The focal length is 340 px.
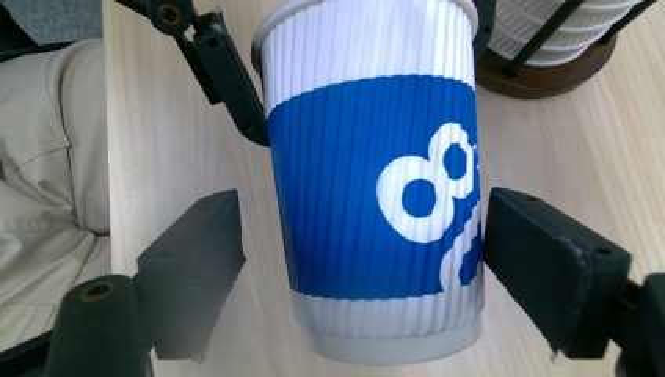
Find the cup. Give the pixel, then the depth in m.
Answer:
(369, 195), 0.080 m

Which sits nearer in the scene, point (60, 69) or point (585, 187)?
point (585, 187)

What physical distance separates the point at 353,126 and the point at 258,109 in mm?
38

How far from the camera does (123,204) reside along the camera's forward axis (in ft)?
0.650

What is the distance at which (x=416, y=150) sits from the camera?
80 mm

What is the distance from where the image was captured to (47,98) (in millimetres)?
278

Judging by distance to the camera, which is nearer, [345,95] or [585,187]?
[345,95]

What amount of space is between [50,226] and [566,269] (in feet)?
1.161

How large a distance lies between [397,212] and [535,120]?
17.7 centimetres

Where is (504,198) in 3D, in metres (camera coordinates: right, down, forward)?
(0.045, 0.003, 0.089)

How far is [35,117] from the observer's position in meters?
0.275

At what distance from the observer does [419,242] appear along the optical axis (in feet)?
0.267

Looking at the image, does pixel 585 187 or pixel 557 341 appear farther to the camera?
pixel 585 187

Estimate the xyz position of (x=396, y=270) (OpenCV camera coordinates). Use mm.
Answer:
(15, 20, 81)

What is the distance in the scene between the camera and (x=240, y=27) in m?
0.225

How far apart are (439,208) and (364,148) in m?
0.023

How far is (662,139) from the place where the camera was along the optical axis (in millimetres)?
207

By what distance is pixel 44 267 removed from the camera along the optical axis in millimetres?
279
